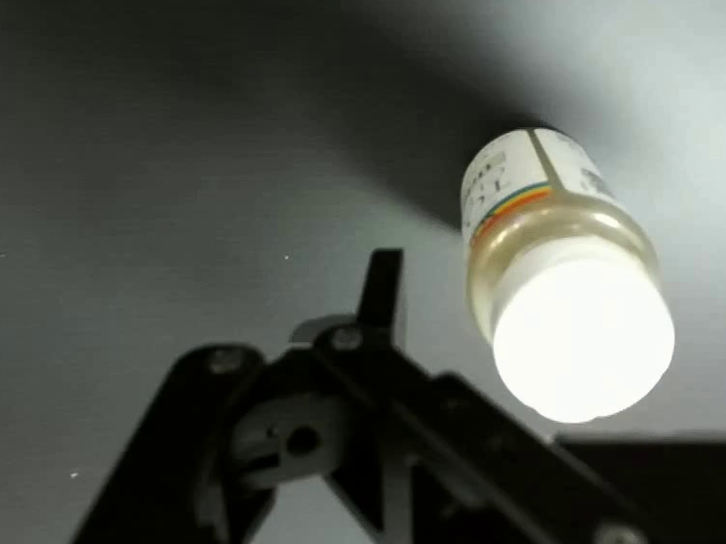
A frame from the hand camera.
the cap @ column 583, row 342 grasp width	4.0 centimeters.
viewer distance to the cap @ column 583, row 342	16.0 centimeters.
